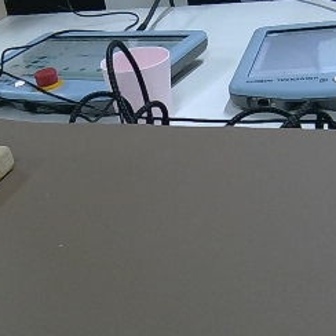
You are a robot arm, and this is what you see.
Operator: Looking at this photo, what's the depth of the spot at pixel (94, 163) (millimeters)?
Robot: The spot at pixel (94, 163) sits about 443 millimeters away.
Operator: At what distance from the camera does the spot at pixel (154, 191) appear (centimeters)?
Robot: The spot at pixel (154, 191) sits about 39.7 centimeters away.
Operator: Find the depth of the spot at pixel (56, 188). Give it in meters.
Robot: Depth: 0.419 meters.
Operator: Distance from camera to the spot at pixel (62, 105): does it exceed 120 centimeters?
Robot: No
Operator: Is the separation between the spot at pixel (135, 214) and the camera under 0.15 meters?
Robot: No
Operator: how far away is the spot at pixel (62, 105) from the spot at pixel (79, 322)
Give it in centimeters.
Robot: The distance is about 51.3 centimeters.
